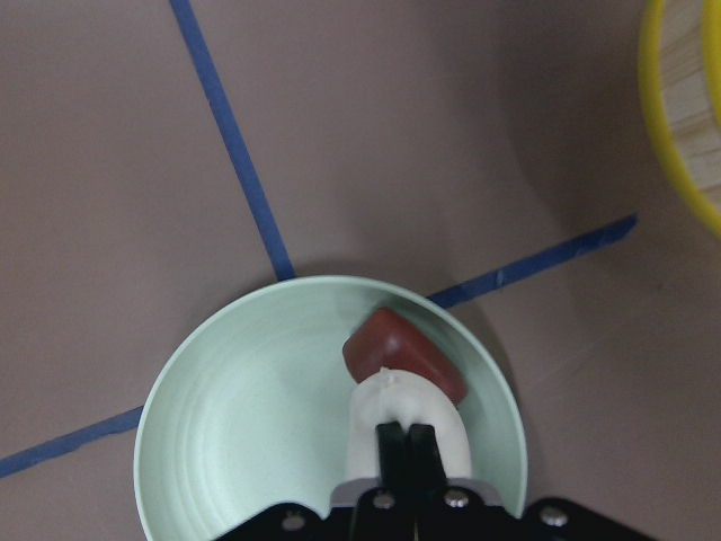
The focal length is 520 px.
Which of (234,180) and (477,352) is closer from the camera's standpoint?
(477,352)

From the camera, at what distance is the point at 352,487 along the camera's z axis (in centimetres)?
12.7

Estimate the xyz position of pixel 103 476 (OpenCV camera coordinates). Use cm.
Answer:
(-15.4, 12.0, 30.8)

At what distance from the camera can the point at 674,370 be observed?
0.299 meters

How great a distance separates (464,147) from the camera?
295 millimetres

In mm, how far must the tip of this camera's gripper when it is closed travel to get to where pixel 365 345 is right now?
109

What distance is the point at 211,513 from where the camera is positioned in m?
0.299

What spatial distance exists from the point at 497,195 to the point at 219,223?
0.159 m

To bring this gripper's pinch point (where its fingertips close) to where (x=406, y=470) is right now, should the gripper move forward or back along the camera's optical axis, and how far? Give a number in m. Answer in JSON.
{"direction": "back", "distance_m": 0.027}

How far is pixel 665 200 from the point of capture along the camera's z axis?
0.292m

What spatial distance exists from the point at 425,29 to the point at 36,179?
0.782ft

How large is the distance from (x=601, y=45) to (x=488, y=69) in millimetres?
64

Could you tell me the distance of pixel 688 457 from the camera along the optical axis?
11.89 inches

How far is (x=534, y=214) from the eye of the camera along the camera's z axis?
0.296 m

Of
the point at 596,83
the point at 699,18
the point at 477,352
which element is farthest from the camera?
the point at 596,83

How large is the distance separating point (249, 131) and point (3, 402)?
0.706 feet

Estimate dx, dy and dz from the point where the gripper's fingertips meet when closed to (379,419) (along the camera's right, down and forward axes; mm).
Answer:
(-8, -11, 5)

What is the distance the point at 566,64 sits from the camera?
0.961ft

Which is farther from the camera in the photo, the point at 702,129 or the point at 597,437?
the point at 597,437

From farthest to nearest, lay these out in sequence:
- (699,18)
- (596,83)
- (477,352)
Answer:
(596,83)
(477,352)
(699,18)

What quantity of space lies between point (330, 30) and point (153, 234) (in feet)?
0.504

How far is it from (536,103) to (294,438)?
0.235 meters

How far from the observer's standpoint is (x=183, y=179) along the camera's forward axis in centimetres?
29.9

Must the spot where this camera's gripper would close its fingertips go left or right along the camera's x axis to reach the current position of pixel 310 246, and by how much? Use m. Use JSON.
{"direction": "left", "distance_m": 0.043}

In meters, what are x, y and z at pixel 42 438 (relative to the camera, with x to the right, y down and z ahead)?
(-0.189, 0.098, 0.307)

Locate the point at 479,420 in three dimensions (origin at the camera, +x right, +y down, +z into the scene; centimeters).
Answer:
(6.1, 7.9, 27.7)

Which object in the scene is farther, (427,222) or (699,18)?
(427,222)
